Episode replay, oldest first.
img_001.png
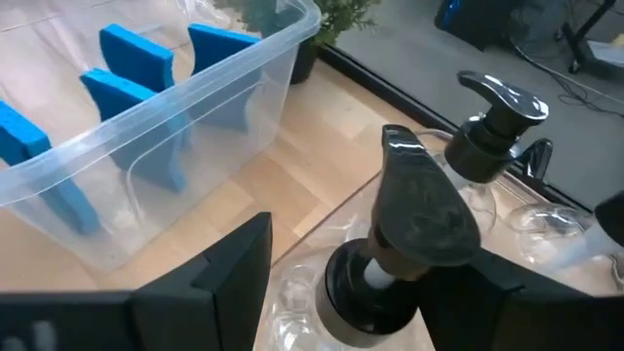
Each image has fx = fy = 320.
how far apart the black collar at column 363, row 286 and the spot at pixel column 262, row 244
3.3 cm
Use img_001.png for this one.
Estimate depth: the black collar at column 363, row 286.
9.3 cm
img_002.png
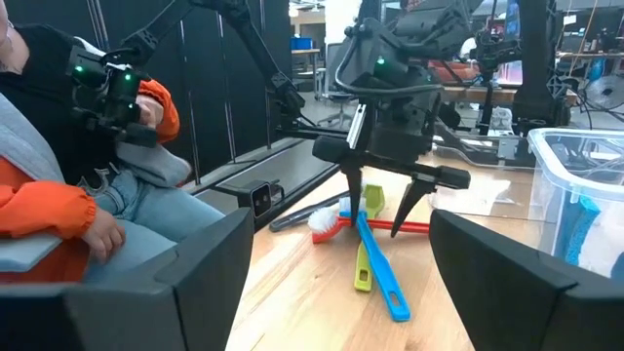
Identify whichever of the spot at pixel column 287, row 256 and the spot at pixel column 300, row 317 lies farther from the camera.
The spot at pixel column 287, row 256
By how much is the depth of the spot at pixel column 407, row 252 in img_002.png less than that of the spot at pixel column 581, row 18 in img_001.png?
207.3 cm
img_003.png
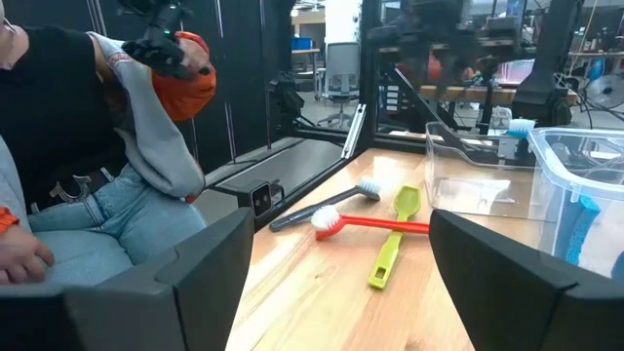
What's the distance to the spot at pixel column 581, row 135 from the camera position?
40.5 cm
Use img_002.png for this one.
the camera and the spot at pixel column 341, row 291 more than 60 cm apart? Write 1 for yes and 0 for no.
0
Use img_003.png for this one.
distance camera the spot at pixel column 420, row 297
32.8 cm
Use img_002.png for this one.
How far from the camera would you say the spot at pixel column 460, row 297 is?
8.7 cm
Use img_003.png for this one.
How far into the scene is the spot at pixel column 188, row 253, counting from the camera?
7.2 cm
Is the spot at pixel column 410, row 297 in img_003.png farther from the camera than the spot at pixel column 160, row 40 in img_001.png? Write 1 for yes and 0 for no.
0
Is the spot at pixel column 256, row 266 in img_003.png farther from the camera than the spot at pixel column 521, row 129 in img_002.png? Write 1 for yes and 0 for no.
0
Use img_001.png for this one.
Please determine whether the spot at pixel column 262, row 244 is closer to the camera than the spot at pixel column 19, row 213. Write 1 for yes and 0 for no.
1
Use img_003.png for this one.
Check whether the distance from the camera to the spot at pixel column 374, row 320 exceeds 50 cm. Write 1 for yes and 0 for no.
0
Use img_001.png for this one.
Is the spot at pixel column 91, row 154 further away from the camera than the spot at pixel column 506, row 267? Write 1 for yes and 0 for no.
1
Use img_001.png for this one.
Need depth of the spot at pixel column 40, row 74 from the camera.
35.3 cm
